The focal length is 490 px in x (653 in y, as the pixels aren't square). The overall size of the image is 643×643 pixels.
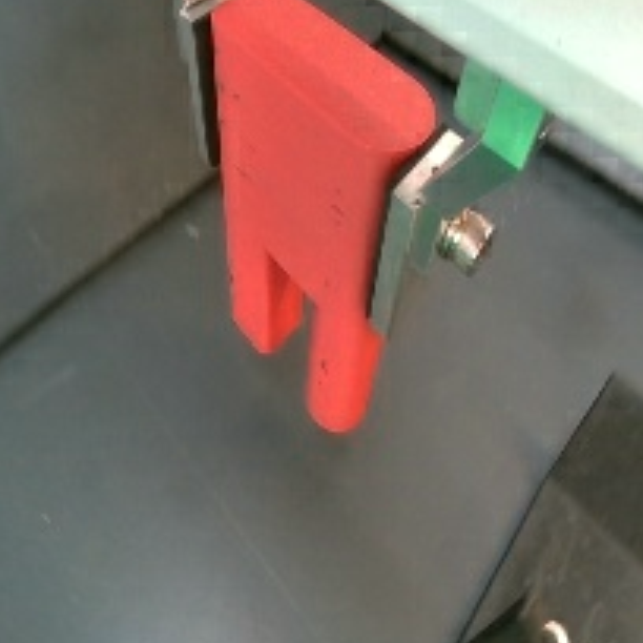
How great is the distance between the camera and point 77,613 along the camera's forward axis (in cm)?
18.1

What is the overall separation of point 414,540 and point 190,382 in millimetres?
111

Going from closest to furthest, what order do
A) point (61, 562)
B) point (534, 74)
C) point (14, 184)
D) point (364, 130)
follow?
1. point (534, 74)
2. point (364, 130)
3. point (61, 562)
4. point (14, 184)

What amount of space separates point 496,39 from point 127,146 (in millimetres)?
223

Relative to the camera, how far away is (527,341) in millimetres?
250

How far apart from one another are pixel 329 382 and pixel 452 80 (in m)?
0.23

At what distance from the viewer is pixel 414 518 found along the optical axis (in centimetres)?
20.7

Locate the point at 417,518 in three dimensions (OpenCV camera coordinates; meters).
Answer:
(0.039, 0.061, 0.207)

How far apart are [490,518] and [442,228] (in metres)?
0.13

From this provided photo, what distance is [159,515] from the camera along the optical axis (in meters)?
0.20

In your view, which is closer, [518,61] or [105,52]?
[518,61]

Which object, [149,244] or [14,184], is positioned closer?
[14,184]

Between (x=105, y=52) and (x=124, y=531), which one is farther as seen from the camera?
(x=105, y=52)

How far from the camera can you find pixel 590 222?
0.29 meters

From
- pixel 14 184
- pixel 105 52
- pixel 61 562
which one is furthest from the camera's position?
pixel 105 52

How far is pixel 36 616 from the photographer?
0.18 m

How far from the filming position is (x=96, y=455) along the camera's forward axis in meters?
0.21

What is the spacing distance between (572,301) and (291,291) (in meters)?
0.16

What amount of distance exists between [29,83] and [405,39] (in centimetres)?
24.2

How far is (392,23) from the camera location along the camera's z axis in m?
0.35

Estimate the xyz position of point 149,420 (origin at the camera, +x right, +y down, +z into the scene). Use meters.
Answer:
(-0.078, 0.034, 0.218)

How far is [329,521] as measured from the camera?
0.667 ft

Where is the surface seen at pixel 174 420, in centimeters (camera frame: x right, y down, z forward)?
(-6.6, 3.4, 21.9)
